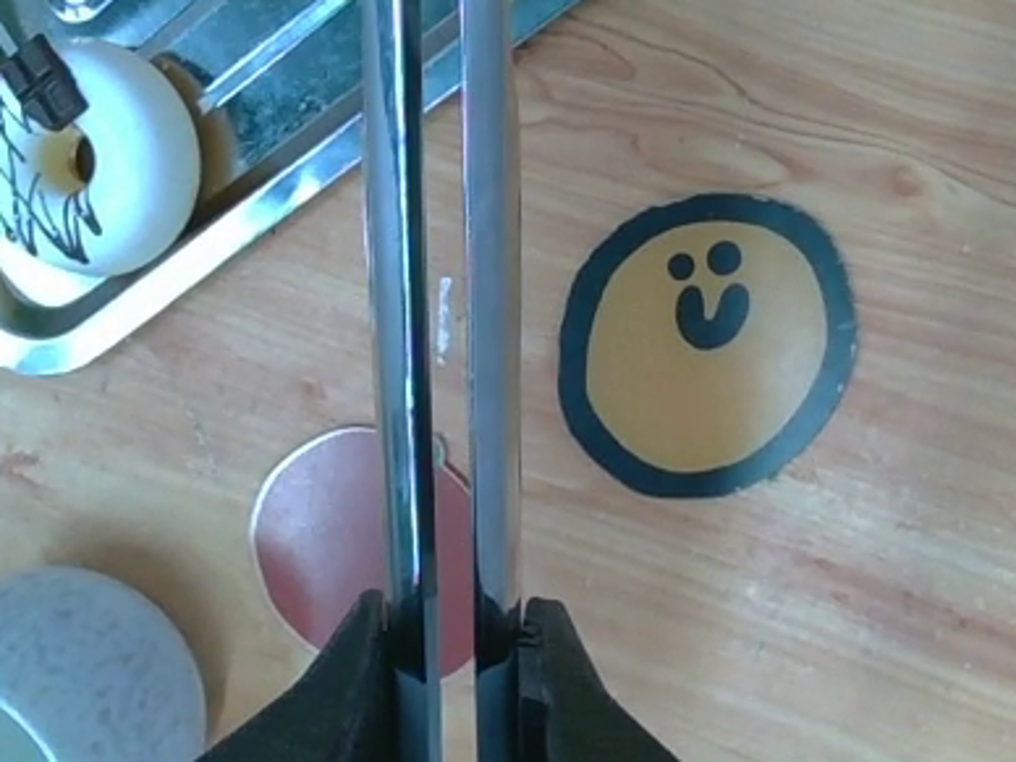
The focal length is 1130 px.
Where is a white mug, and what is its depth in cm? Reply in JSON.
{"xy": [22, 713], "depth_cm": 29.7}
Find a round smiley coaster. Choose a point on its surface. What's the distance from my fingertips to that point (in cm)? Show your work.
Where the fingertips would meet: pixel (471, 621), depth ≈ 14.9 cm
Round smiley coaster: pixel (708, 336), depth ≈ 32.6 cm
Forward = object depth - fingertip depth = 32.6 - 14.9 = 17.7 cm
Right of the fingertips ≈ 6.1 cm
Down from the fingertips ≈ -5.9 cm
Straight-line distance = √(forward² + right² + down²) = √(17.7² + 6.1² + (-5.9)²) = 19.6 cm
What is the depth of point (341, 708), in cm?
10.1
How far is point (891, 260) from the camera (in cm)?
31.2
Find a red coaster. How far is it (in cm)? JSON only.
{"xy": [320, 504], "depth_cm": 36.1}
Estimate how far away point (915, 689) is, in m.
0.34
